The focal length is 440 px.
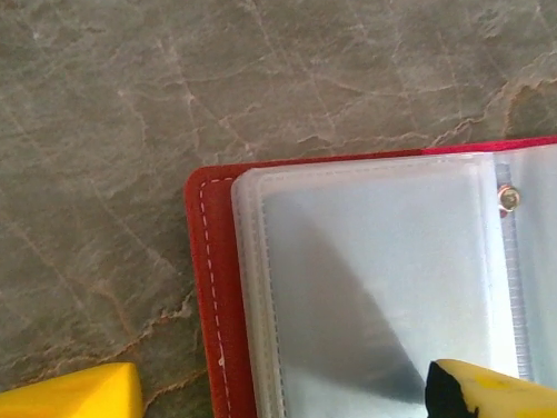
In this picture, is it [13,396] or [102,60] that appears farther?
[102,60]

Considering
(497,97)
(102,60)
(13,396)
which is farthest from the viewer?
(497,97)

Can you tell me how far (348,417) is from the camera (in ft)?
0.291

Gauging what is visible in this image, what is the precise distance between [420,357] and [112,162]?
0.260 ft

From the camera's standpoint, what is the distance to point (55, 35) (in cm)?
9.3

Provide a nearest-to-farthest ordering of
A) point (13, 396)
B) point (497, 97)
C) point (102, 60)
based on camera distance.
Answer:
1. point (13, 396)
2. point (102, 60)
3. point (497, 97)

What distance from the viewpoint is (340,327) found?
8.9cm

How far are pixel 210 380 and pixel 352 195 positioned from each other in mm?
49

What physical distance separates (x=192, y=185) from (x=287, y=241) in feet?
0.077

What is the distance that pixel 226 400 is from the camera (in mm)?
90

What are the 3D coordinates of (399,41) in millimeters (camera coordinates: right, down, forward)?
(31, -42, 111)

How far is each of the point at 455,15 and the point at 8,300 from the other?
0.415 ft

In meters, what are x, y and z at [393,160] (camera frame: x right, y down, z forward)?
(0.025, -0.010, 0.095)

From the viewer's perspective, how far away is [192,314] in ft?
0.318

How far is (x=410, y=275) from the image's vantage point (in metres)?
0.095

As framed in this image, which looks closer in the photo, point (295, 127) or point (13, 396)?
point (13, 396)

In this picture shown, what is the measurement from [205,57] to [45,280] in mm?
60

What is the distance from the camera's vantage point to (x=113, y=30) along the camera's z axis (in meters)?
0.096

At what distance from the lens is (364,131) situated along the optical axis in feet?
0.355

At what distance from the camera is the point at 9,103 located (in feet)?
0.297

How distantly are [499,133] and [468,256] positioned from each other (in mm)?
38

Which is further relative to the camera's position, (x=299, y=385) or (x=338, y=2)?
(x=338, y=2)

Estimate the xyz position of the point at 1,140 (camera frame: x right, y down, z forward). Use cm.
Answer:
(-5.8, -1.4, 9.0)
